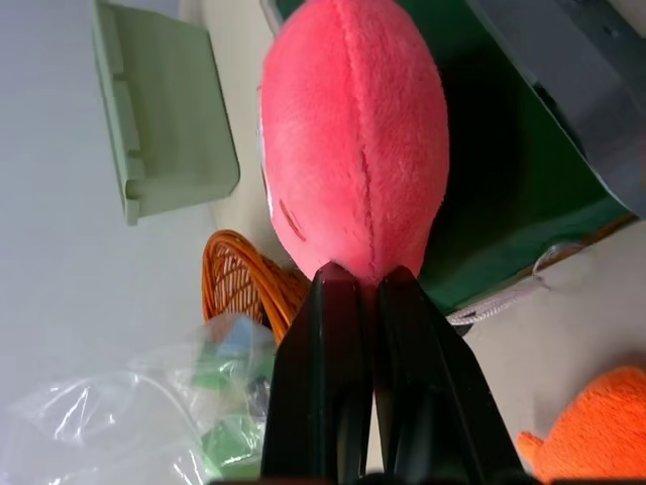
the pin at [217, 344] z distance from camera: Not in the image.
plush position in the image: [354, 153]
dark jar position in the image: Dark jar not visible.
